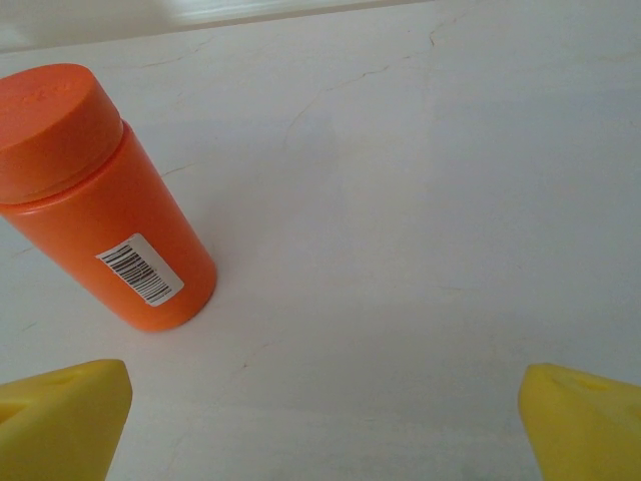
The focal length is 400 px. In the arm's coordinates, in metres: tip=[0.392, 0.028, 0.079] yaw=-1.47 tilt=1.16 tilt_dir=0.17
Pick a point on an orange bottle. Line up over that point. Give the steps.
Orange bottle: at (83, 190)
Spot straight below the gripper: (350, 444)
Gap right in the image ≈ -0.073 m
Gap up in the image ≈ 0.055 m
Image right, in the arm's axes = (cos(yaw), sin(yaw)) = (cos(-1.47), sin(-1.47)) = (0.101, -0.995)
Image up, in the arm's axes = (-sin(yaw), cos(yaw)) = (0.995, 0.101)
Move = gap right * image right + gap up * image up = -0.073 * (0.101, -0.995) + 0.055 * (0.995, 0.101) = (0.047, 0.078) m
New position = tip + move = (0.392, 0.028) + (0.047, 0.078) = (0.439, 0.106) m
Distance to move = sqrt(0.047^2 + 0.078^2) = 0.091 m
Lined up before moving (within 0.02 m)? 0.091 >= 0.02, so no
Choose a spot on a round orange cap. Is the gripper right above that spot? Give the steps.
Round orange cap: at (61, 124)
Spot straight below the gripper: (350, 444)
Gap right in the image ≈ -0.069 m
Gap up in the image ≈ 0.061 m
Image right, in the arm's axes = (cos(yaw), sin(yaw)) = (cos(-1.47), sin(-1.47)) = (0.101, -0.995)
Image up, in the arm's axes = (-sin(yaw), cos(yaw)) = (0.995, 0.101)
Move = gap right * image right + gap up * image up = -0.069 * (0.101, -0.995) + 0.061 * (0.995, 0.101) = (0.054, 0.075) m
New position = tip + move = (0.392, 0.028) + (0.054, 0.075) = (0.446, 0.103) m
Distance to move = sqrt(0.054^2 + 0.075^2) = 0.092 m
Lined up (within 0.02 m)? 0.092 >= 0.02, so no
